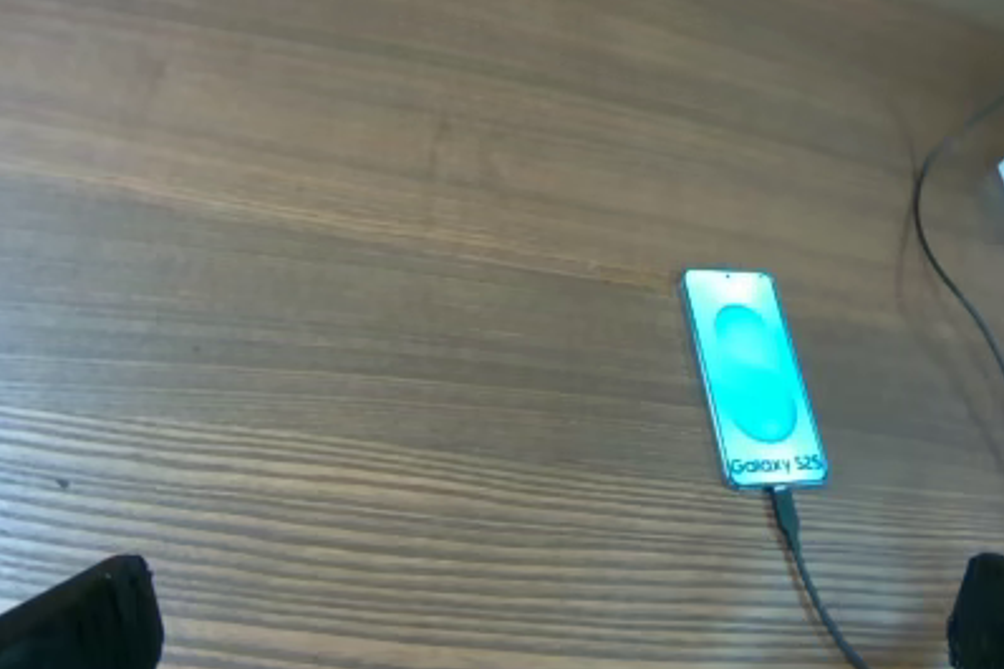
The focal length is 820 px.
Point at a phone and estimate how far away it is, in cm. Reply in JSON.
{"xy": [770, 450], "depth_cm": 48.6}
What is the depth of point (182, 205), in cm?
43.7
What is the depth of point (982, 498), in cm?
53.6
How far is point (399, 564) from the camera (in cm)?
39.0
